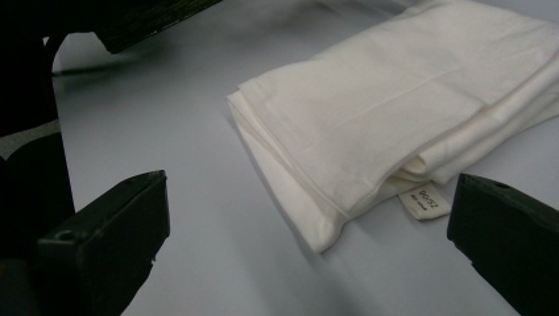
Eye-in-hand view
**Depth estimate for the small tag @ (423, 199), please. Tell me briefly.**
The z-distance from the camera to the small tag @ (423, 199) is 16.4 cm.

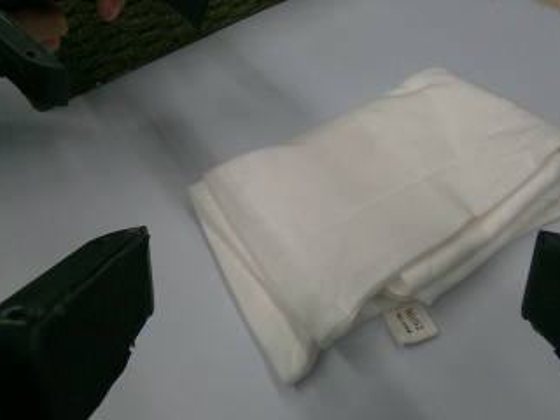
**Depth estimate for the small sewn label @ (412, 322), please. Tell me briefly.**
The z-distance from the camera to the small sewn label @ (412, 322) is 19.2 cm.

